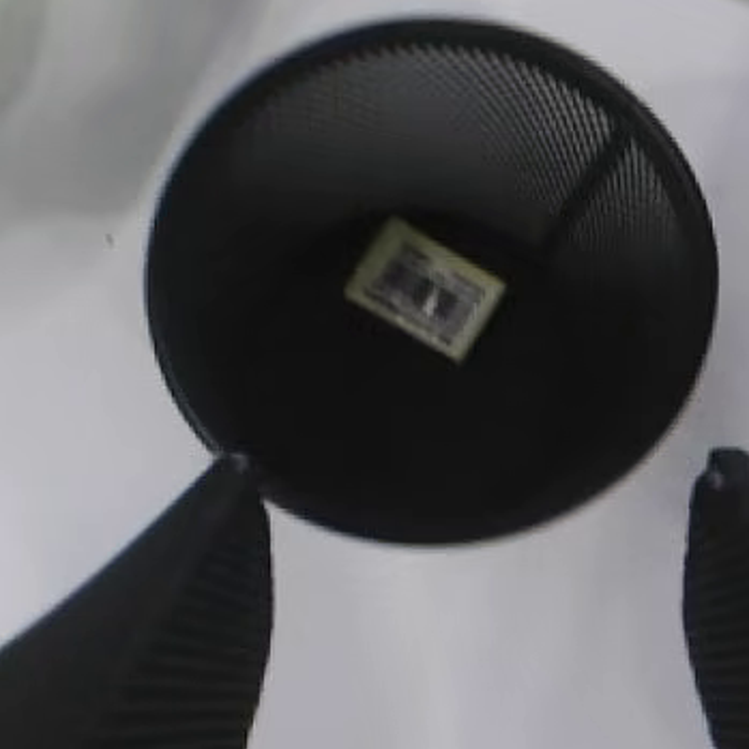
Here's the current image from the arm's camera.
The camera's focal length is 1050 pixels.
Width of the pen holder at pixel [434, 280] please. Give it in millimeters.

It measures about 81mm.

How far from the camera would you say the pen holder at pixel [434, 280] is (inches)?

About 9.6in.

